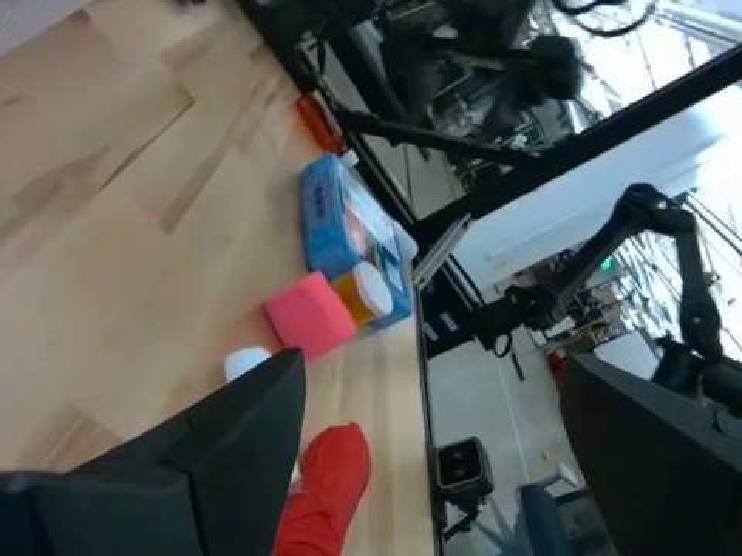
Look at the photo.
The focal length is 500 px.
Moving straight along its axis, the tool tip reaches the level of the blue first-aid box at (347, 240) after 36.3 cm.
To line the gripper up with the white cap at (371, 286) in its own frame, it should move 2.5 cm to the left and 9.3 cm down.
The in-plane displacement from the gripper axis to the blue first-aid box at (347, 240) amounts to 5.0 cm to the left and 6.8 cm down.
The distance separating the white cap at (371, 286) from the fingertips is 31.9 cm.
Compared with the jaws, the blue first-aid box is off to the left.
